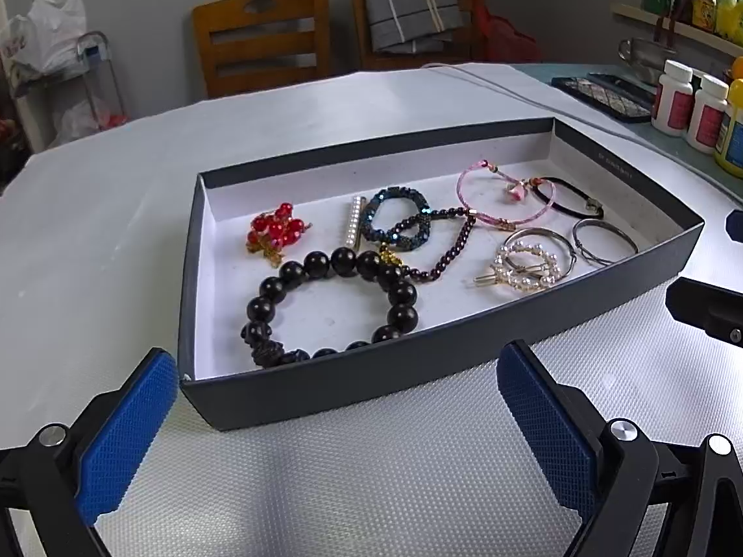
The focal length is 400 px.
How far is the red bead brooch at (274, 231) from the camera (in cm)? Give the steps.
True size ≈ 2.8 cm
Opposite edges: (256, 216), (290, 245)
Size in pixels = sqrt((290 - 256)^2 + (245 - 216)^2) = 45 px
Distance = focal length * true size / size in pixels = 400 * 2.8 / 45 = 24.9 cm
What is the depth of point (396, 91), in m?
0.495
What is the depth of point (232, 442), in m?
0.149
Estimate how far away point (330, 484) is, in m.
0.133
